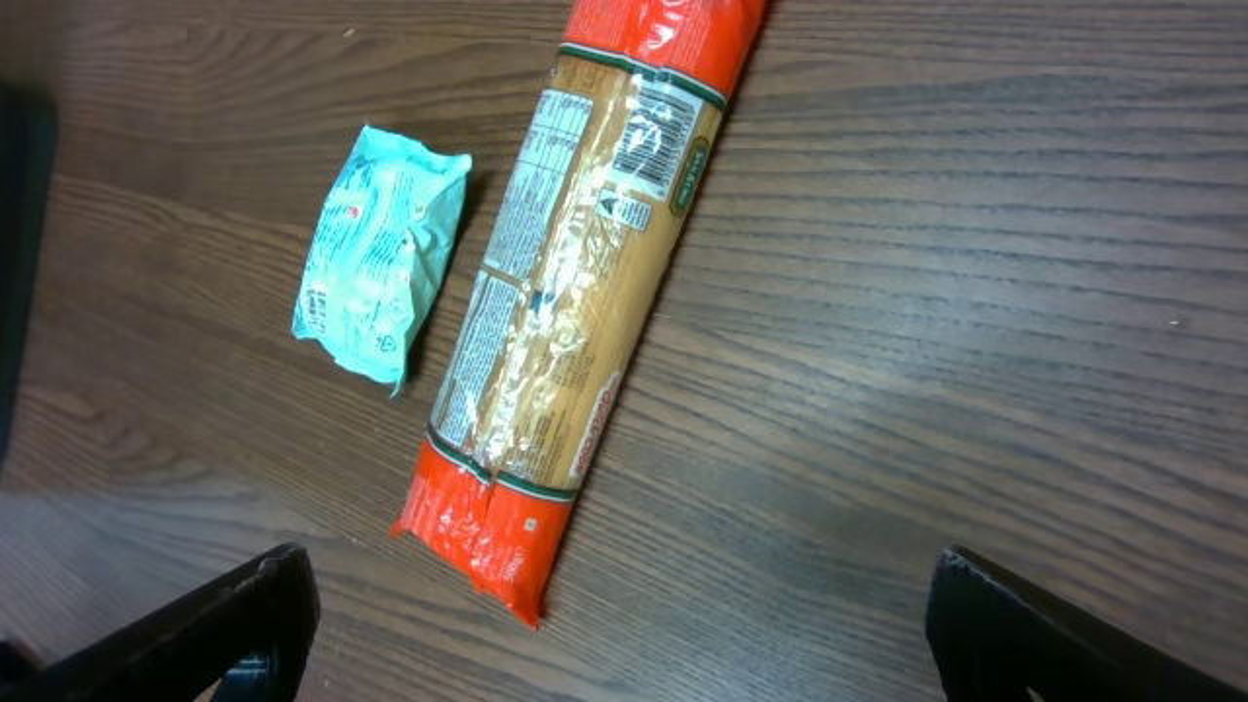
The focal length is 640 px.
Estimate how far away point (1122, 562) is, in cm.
21.2
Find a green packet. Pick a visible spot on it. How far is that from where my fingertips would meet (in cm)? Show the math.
Where the fingertips would meet: pixel (616, 580), depth ≈ 9.5 cm
Green packet: pixel (387, 225), depth ≈ 31.8 cm
Forward = object depth - fingertip depth = 31.8 - 9.5 = 22.3 cm
Right of the fingertips ≈ -11.6 cm
Down from the fingertips ≈ -9.7 cm
Total distance = √(forward² + right² + down²) = √(22.3² + (-11.6)² + (-9.7)²) = 26.9 cm
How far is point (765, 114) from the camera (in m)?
0.271
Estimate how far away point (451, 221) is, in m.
0.315
